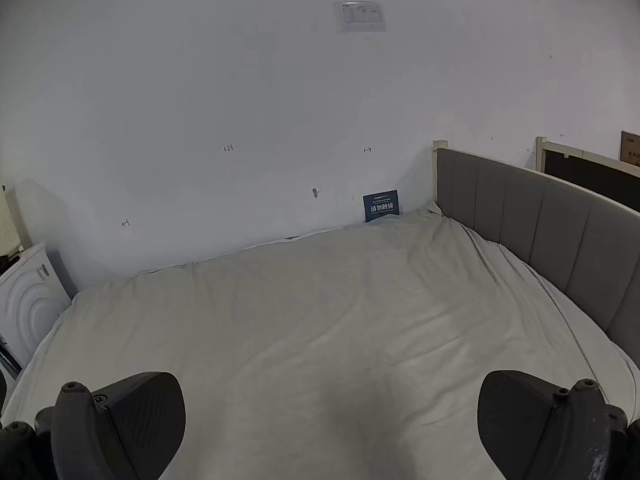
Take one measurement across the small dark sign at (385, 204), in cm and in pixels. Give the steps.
Real size ≈ 17.7 cm
Edges: (364, 208), (398, 202)
Size in the image = √((398 − 364)² + (208 − 202)²) = 35 px
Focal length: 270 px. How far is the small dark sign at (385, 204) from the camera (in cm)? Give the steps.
Depth = focal length × real size ÷ size in the image = 270 × 17.7 ÷ 35 = 136.5 cm
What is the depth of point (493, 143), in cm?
127.7
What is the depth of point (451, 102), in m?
1.136
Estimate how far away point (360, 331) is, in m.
0.634
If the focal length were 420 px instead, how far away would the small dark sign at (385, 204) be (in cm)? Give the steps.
Depth = focal length × real size ÷ size in the image = 420 × 17.7 ÷ 35 = 212.4 cm
